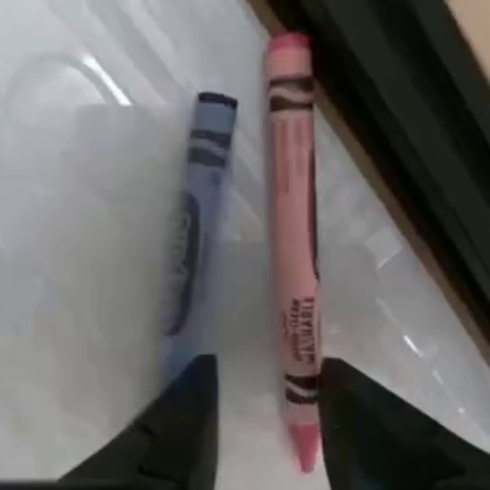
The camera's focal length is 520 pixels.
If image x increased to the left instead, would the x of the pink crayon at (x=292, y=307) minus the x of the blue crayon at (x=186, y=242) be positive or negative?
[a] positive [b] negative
b
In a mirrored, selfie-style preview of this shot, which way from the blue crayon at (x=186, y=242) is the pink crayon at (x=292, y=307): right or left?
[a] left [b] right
a
